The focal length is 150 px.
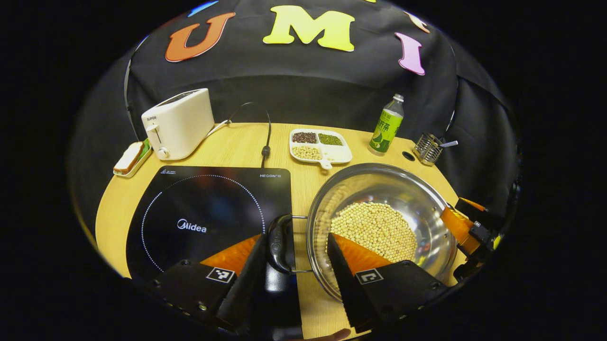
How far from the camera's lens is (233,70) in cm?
38.5

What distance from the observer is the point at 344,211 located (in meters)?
0.21

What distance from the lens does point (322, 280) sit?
92 millimetres

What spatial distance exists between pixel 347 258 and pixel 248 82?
0.61 m

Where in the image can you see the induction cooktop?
(208, 213)

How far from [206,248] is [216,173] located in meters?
0.14

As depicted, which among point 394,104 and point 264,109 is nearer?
point 394,104

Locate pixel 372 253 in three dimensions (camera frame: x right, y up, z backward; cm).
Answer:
(5.7, -7.4, -9.7)

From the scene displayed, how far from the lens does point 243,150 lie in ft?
1.11

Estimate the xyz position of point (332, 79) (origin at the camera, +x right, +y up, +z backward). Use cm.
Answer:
(11.0, 39.1, -44.8)

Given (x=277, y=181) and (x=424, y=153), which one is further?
(x=424, y=153)

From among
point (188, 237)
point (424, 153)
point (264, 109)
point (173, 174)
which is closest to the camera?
point (188, 237)

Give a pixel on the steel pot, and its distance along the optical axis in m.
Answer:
(403, 189), 0.219 m

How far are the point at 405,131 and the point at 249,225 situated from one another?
70.4 centimetres

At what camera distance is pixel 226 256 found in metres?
0.09

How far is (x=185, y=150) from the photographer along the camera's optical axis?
11.07 inches

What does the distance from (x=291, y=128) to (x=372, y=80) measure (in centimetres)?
38.3

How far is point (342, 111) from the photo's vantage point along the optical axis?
0.54m

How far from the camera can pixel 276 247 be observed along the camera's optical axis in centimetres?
12.7
